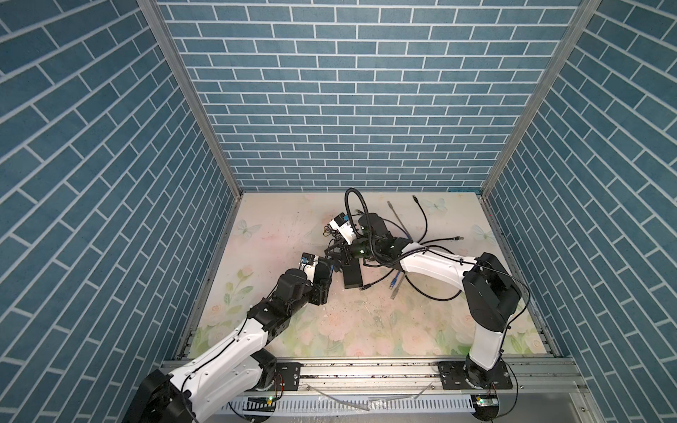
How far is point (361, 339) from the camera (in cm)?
82.4
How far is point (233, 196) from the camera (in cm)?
126.6
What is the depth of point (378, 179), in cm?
123.5
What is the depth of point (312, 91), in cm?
91.0
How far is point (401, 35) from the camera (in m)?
0.78
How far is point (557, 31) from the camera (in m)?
0.78
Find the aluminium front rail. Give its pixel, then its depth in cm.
(297, 378), 74.5 cm
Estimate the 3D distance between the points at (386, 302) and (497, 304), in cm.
45.4
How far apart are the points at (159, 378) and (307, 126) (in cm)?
86.0
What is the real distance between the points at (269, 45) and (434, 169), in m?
0.80
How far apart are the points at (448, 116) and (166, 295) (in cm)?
113.2
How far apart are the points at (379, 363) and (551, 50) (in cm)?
111.0
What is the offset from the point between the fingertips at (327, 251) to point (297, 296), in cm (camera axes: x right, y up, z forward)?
-5.8, -8.7, -18.5
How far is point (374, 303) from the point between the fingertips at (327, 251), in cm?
25.3
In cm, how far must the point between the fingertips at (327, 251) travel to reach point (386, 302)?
28.0
